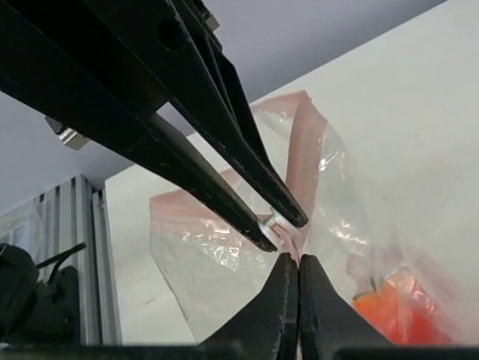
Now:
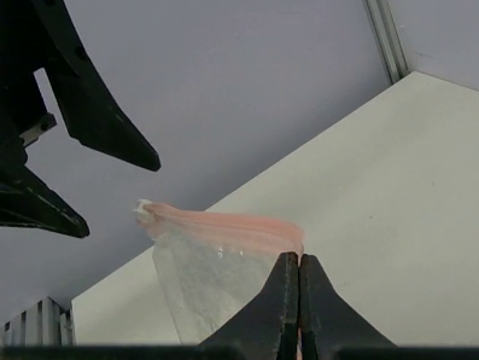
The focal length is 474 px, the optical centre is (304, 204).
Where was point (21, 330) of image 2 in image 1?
[55, 204]
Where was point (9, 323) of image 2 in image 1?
[43, 195]
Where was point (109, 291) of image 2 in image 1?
[142, 177]
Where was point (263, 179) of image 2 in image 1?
[306, 82]
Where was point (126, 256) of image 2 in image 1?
hidden
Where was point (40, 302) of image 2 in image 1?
[73, 179]
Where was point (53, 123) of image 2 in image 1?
moved
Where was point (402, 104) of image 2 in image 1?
[464, 18]
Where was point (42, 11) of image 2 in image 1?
moved
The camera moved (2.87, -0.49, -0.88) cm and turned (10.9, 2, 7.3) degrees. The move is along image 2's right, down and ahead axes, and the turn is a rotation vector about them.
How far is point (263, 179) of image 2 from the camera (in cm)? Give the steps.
Same point in image 1: (306, 82)
Lens distortion: small
Without the rotation = (306, 82) rotated by (-10.9, -2, -7.3) degrees = (280, 176)
Parallax in x = 280 - 263 = 17 px
Pixels from centre = 280 - 304 = -24 px
Depth = (focal length * move right - pixels from centre * move ahead) / parallax = (474 * 2.87 - (-24) * (-0.88)) / 17 = (1360.38 - 21.12) / 17 = 1339.26 / 17 = 78.8 cm
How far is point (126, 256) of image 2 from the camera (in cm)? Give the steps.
Same point in image 1: hidden, so can't triangulate
Depth by eye: about 81.2 cm
